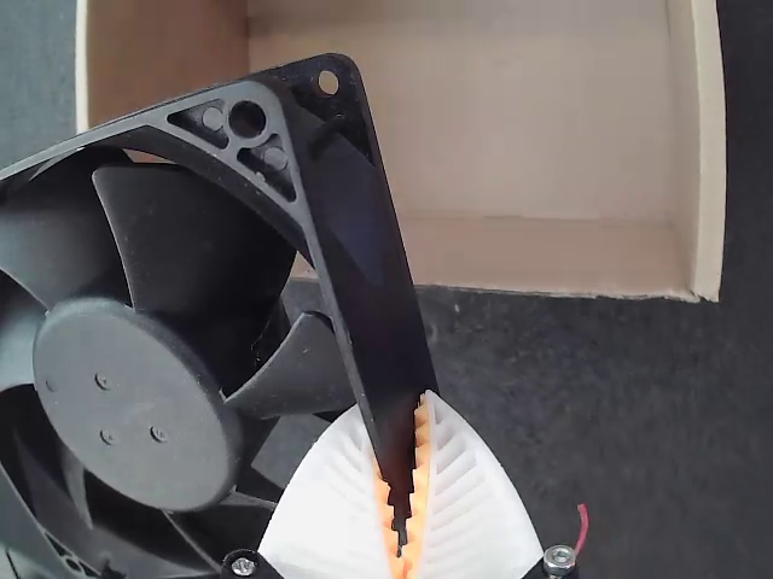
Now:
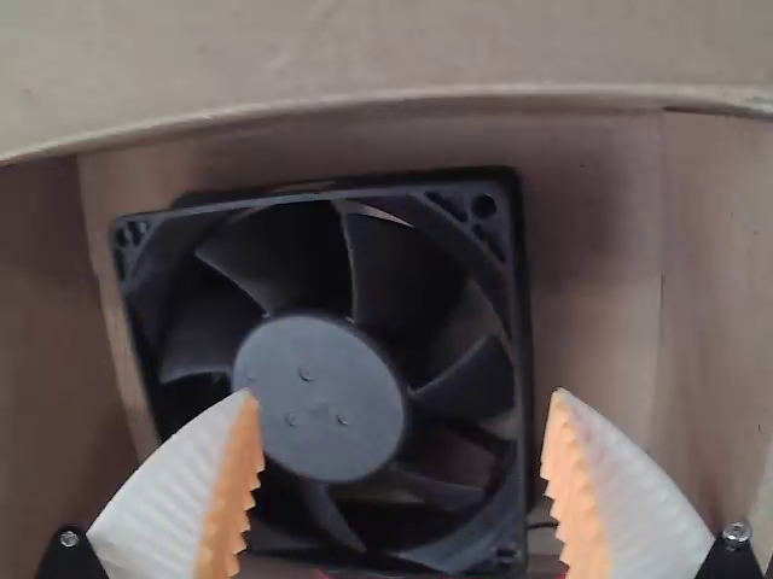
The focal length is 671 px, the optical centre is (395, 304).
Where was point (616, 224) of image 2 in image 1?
out of view
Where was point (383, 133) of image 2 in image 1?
out of view
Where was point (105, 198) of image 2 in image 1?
out of view
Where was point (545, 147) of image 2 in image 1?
out of view
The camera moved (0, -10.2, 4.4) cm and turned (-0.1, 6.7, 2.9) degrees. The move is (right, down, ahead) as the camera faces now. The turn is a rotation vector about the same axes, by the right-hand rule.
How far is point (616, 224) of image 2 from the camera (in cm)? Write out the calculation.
Match in image 1: out of view, so can't triangulate
Depth ≈ 14.6 cm
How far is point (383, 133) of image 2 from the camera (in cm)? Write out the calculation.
Match in image 1: out of view, so can't triangulate
Depth ≈ 15.3 cm
